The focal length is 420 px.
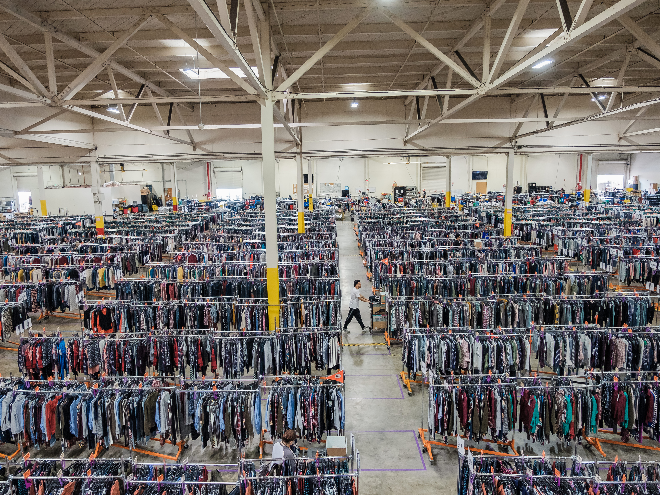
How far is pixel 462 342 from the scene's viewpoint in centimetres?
770

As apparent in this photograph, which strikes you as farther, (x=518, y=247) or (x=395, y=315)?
(x=518, y=247)

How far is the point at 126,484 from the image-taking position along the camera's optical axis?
4.42 meters

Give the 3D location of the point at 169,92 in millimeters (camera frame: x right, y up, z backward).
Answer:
(-7971, 7678, -20460)

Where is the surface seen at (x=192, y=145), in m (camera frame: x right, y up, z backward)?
(-8.25, 6.09, -24.84)

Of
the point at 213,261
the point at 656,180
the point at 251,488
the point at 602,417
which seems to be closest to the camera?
the point at 251,488

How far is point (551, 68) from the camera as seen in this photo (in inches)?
706

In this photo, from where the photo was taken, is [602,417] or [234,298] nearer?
[602,417]

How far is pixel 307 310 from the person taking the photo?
375 inches

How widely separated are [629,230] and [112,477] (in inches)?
869

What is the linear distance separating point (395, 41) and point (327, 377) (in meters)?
11.3

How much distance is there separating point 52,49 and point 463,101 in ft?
35.8

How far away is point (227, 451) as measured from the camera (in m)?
6.71

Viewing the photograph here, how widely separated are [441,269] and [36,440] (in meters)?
10.8

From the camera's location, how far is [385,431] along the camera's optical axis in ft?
23.9

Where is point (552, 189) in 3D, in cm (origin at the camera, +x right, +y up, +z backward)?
(2235, 588, -4296)

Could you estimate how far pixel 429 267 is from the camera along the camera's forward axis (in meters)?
13.2

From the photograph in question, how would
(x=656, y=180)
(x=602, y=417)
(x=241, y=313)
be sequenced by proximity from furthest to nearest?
(x=656, y=180) → (x=241, y=313) → (x=602, y=417)

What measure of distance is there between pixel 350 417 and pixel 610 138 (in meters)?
25.9

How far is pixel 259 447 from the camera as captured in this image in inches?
266

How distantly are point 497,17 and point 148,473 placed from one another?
13.1m

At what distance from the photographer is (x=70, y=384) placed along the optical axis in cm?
634

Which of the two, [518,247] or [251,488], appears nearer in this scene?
[251,488]
